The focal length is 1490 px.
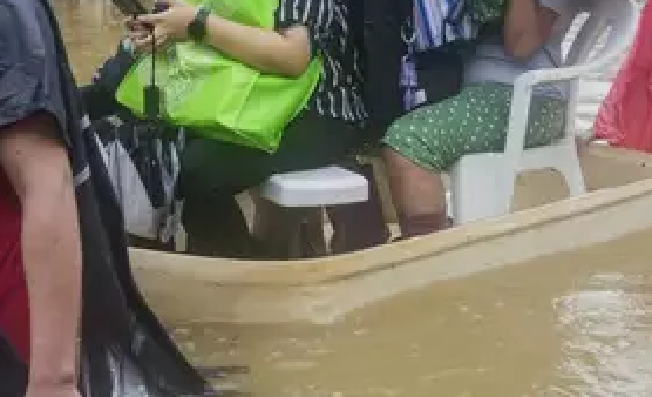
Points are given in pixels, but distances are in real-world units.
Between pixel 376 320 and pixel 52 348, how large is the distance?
1.48 meters

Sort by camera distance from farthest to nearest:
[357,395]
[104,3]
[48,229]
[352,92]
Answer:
1. [104,3]
2. [352,92]
3. [357,395]
4. [48,229]

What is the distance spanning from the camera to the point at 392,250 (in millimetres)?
4193

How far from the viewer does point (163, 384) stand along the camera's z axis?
340 centimetres

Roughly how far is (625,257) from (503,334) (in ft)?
3.07

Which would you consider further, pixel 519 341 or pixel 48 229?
pixel 519 341

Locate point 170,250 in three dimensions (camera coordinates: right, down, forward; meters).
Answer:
(-0.46, 0.15, 4.44)

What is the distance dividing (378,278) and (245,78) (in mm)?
669

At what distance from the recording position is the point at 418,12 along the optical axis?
15.9ft

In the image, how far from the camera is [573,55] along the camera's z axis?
5.29 metres

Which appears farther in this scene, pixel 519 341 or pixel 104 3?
pixel 104 3

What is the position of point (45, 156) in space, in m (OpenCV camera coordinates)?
(-0.52, -0.08, 2.74)

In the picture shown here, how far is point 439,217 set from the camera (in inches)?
186

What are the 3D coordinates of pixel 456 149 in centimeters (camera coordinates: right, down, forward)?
(41, -15, 470)

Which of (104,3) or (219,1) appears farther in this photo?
(104,3)

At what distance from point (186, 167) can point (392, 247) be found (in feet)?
2.07

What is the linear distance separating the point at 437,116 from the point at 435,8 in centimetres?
37

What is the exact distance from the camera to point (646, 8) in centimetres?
598

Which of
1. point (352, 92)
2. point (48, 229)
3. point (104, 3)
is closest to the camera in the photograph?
point (48, 229)

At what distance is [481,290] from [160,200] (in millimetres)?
974

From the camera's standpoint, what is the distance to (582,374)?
3.89m

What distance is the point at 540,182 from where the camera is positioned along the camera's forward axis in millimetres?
5705

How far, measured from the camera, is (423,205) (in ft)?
15.4
